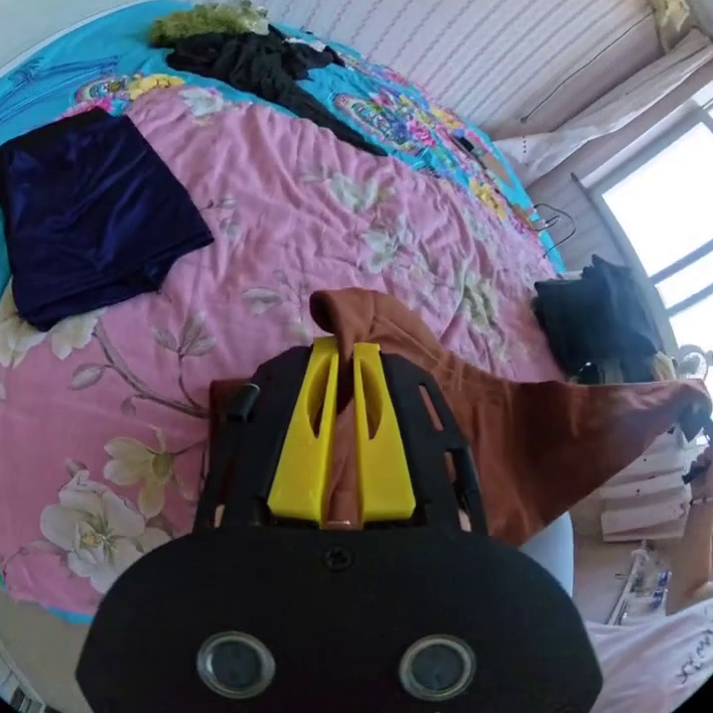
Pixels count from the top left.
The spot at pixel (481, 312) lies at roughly 61.9 centimeters from the camera.
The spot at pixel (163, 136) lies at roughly 31.8 centimeters from the camera.
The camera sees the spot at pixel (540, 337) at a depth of 75.6 centimeters.
